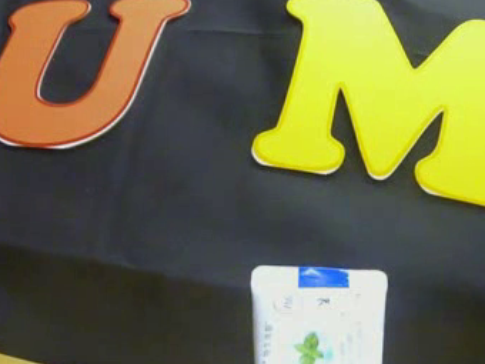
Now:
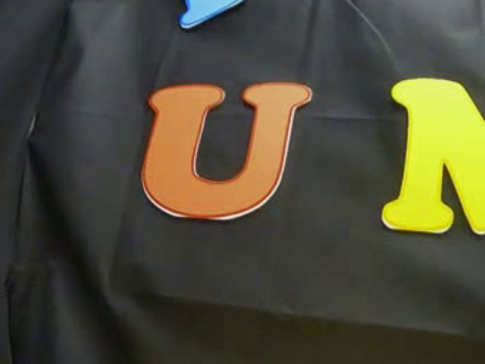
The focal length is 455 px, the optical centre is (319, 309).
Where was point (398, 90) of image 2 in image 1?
[296, 2]
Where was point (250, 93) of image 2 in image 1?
[119, 5]
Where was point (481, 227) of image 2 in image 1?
[380, 171]
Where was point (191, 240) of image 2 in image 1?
[24, 174]
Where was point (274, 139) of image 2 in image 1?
[134, 54]
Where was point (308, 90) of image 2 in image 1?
[187, 1]
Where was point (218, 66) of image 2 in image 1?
out of view
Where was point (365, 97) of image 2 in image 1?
[255, 10]
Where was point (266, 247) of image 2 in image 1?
[107, 183]
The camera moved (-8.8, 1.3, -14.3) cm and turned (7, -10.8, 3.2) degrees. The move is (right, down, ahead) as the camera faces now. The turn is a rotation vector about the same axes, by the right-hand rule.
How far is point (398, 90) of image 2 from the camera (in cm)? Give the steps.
Match in image 1: (296, 2)
Lens distortion: too large to triangulate
Depth ≈ 65.6 cm
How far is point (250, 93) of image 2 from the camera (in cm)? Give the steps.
Match in image 1: (119, 5)
Lens distortion: too large to triangulate
Depth ≈ 69.7 cm
